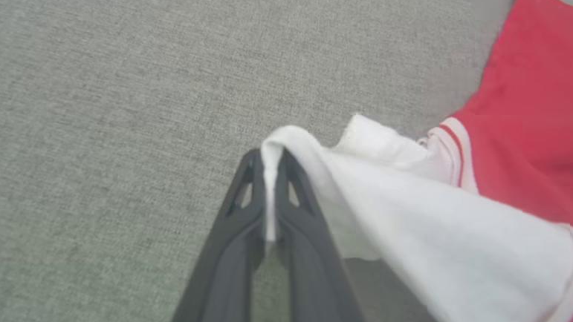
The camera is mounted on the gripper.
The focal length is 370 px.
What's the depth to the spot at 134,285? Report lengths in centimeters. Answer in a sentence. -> The distance between the lens and the spot at 134,285 is 12.1 centimeters.
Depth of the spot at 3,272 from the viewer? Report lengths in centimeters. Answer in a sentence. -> From the viewpoint of this photo, the spot at 3,272 is 11.4 centimeters away.
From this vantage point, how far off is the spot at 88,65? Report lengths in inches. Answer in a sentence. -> The spot at 88,65 lies at roughly 6.3 inches from the camera.
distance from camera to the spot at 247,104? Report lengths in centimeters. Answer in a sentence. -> The distance between the lens and the spot at 247,104 is 16.6 centimeters.
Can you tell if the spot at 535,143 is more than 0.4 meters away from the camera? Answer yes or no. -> No.
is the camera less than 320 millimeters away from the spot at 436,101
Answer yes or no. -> Yes.
